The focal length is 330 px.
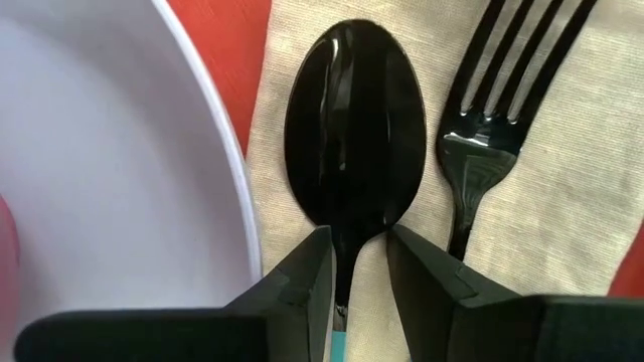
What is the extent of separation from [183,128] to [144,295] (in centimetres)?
6.4

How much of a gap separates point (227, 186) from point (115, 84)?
0.05 metres

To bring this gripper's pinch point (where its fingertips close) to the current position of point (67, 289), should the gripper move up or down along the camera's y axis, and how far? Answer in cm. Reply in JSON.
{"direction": "down", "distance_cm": 2.2}

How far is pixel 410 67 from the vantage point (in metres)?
0.10

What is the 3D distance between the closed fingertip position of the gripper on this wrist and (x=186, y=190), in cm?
6.0

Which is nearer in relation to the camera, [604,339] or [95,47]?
[604,339]

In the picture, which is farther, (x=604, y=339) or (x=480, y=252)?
(x=480, y=252)

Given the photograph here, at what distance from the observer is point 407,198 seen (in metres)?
0.10

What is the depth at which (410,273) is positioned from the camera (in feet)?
0.26

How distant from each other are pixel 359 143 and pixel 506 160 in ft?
0.15

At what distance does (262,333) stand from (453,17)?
3.89 inches

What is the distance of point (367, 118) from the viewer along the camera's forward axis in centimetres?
9.6

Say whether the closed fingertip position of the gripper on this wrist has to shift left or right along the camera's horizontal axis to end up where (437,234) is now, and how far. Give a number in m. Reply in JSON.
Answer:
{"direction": "right", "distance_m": 0.025}

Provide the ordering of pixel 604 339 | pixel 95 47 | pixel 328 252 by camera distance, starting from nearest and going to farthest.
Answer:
pixel 604 339 < pixel 328 252 < pixel 95 47

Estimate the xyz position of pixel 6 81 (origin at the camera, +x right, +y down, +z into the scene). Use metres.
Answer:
(-0.111, -0.035, 0.113)

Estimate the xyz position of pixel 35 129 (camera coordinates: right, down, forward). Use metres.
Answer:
(-0.103, -0.019, 0.114)

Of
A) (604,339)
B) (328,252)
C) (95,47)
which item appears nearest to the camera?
(604,339)

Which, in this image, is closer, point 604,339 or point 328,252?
point 604,339

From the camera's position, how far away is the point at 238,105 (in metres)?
0.11

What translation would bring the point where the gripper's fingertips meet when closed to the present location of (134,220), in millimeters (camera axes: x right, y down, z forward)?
(-79, -5, 6)

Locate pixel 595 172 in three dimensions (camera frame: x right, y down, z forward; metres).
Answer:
(0.080, -0.003, 0.095)

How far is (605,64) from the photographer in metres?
0.09

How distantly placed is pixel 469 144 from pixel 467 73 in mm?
21

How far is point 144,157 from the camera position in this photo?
4.39 inches

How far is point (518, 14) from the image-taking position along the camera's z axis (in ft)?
0.29

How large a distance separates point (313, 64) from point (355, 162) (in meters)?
0.03

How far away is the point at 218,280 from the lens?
11.4 centimetres
